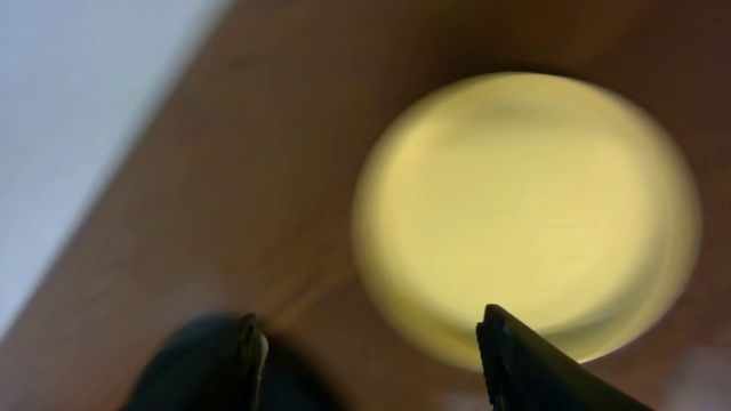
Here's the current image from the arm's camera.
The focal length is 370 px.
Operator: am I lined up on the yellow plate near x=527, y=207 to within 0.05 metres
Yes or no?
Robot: no
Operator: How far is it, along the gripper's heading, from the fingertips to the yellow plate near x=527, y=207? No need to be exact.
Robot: 15 centimetres
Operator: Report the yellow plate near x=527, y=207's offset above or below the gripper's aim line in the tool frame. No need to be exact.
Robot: 3 centimetres down
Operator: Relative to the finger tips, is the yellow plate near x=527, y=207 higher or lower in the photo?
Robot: higher
